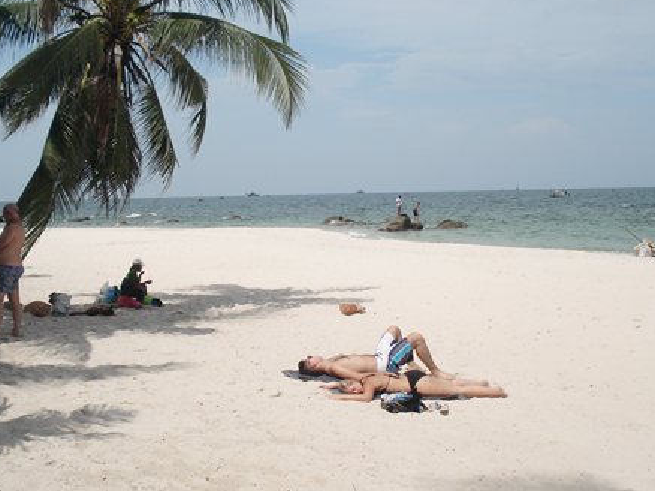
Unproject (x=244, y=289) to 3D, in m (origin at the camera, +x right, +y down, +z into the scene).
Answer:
(-1.54, 0.82, 13.72)

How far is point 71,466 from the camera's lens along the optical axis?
4.56 metres

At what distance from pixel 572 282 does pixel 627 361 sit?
20.1 ft

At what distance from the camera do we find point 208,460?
15.6 feet

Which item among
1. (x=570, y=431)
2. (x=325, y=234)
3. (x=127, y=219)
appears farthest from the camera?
(x=127, y=219)

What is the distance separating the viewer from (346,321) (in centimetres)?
1013

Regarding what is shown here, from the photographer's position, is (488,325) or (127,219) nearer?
(488,325)

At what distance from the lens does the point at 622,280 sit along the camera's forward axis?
13.8 metres

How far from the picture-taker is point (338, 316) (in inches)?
413

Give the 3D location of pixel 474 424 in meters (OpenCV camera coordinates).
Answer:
(1.12, 1.36, 5.70)

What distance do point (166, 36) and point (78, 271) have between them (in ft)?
25.8

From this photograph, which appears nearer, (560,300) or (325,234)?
(560,300)

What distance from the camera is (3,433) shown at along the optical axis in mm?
5125

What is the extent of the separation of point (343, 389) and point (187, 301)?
6025mm

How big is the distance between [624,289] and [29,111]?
32.3 feet

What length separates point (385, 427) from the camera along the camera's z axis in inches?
220

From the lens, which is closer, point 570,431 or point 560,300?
point 570,431

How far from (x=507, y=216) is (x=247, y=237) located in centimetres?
3158

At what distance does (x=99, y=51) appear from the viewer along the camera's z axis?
10.3m

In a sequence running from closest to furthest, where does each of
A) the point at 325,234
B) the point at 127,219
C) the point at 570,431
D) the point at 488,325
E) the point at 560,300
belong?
the point at 570,431, the point at 488,325, the point at 560,300, the point at 325,234, the point at 127,219

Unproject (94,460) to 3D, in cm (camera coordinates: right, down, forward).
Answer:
(-146, 135, 467)

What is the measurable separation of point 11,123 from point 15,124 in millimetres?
75

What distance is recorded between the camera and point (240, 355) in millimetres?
7960
